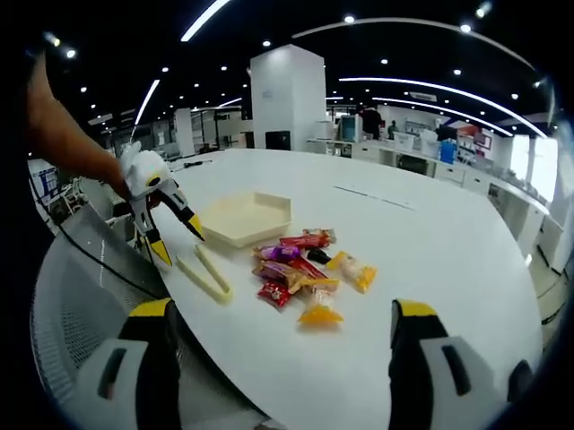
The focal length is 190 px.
Query: Who's closer to the camera, the point at (x=292, y=121) or the point at (x=362, y=159)? Answer in a sentence.
Result: Looking at the point at (x=292, y=121) and the point at (x=362, y=159), the camera sits closer to the point at (x=362, y=159).
Query: Let me check the distance from the point at (x=195, y=185) to the point at (x=310, y=159). Answer in a sentence.
Result: In the real scene, the point at (x=195, y=185) and the point at (x=310, y=159) are separated by 0.707 m, point to point.
Query: Any idea how far the point at (x=369, y=248) is from the point at (x=143, y=181)? Answer in a sentence.
Result: The direct distance between the point at (x=369, y=248) and the point at (x=143, y=181) works out to 0.401 m.
Query: Please tell me the depth of the point at (x=384, y=97) as seen from the camera. Answer in a sentence.
Result: In camera coordinates, the point at (x=384, y=97) has a depth of 4.723 m.
